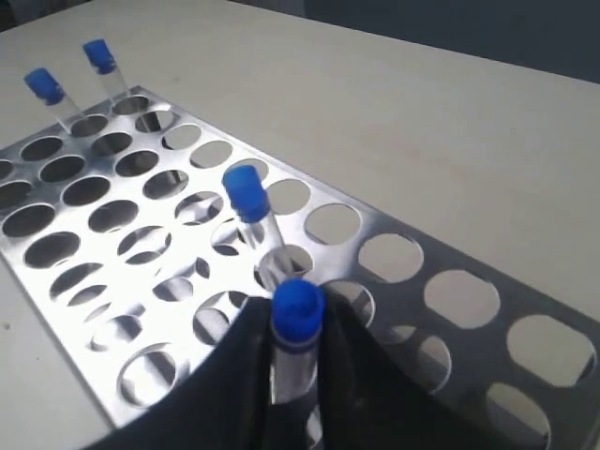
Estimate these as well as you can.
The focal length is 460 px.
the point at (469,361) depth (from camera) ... 12.5 cm.
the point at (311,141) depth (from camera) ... 37.4 cm.
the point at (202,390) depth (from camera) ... 7.4 cm.
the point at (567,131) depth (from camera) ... 34.2 cm.
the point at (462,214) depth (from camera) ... 29.0 cm.
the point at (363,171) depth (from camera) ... 33.6 cm.
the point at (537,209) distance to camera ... 28.6 cm.
